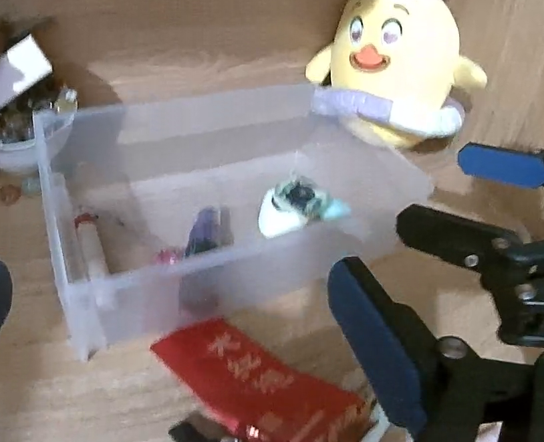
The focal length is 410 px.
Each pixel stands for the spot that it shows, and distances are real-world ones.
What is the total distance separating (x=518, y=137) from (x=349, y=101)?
0.659 ft

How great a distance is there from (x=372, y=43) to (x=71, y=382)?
0.385 meters

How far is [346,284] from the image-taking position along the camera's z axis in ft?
0.362

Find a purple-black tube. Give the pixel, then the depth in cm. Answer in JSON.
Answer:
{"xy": [204, 235], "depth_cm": 28.1}

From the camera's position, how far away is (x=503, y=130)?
0.402 metres

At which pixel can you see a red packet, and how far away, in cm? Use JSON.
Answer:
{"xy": [258, 385], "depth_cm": 22.4}

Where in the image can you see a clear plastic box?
(171,118)

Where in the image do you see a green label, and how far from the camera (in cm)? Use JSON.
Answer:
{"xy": [295, 201], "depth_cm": 30.4}

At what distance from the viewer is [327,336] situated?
274 mm

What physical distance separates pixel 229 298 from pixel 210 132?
0.523 feet

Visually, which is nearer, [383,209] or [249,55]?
[383,209]

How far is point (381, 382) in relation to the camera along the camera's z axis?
0.087 metres

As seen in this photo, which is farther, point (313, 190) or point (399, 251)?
point (399, 251)

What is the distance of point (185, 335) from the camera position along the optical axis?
247mm

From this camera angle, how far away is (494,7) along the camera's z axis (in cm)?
35.8

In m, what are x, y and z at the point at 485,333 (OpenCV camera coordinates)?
(0.178, 0.096, 0.296)

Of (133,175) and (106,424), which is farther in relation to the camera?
(133,175)

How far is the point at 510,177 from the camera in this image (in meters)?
0.208

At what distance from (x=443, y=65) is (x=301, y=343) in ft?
0.953

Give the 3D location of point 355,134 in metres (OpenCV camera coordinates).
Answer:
(0.074, -0.072, 0.345)

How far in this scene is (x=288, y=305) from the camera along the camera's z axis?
28.7 cm
